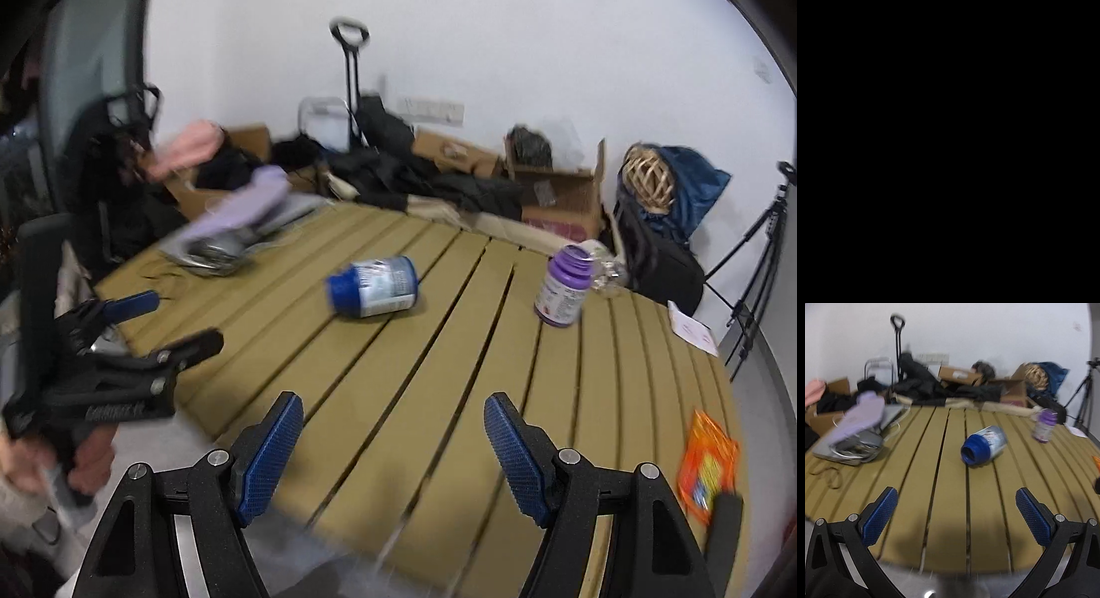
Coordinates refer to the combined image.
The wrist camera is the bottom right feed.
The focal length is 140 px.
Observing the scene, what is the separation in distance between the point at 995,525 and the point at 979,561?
6.2 cm

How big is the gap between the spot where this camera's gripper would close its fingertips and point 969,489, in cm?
11.6

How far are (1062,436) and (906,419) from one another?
59.6 centimetres

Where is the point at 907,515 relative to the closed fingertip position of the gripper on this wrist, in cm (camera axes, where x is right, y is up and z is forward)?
(-7.2, -6.8, 5.8)

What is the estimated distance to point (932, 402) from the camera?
58.6cm

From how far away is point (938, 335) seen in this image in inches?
29.82

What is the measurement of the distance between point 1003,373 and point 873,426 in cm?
90.6

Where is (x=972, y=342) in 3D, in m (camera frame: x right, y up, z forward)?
(0.139, 0.776, 0.772)

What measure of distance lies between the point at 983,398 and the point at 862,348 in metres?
1.129

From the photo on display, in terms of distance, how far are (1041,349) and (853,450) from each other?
129.4 cm

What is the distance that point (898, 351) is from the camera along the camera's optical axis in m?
0.675

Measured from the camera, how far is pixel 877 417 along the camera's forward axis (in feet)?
1.039

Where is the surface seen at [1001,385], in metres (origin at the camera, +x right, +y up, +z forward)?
(0.255, 0.340, 0.639)

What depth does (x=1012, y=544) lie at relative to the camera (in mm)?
155

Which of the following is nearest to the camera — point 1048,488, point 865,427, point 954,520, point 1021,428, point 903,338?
point 954,520

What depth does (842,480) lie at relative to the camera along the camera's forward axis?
0.223m

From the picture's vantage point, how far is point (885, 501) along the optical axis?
8.8 centimetres

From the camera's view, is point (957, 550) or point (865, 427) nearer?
point (957, 550)

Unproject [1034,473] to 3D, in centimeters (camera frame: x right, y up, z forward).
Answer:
(18.5, -5.3, 27.2)

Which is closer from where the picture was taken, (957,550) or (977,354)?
(957,550)

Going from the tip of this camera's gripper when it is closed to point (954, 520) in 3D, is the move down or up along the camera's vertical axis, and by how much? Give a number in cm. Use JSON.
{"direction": "down", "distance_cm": 7.2}

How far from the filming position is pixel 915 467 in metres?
0.274

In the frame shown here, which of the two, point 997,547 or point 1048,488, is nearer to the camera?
point 997,547

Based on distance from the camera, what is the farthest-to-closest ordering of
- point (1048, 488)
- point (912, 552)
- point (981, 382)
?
point (981, 382) > point (1048, 488) > point (912, 552)

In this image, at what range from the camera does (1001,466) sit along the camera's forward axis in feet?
0.945

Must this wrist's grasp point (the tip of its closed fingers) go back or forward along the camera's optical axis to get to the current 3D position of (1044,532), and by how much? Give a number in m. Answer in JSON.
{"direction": "back", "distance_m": 0.073}

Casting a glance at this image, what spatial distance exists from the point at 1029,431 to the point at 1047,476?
0.214 meters
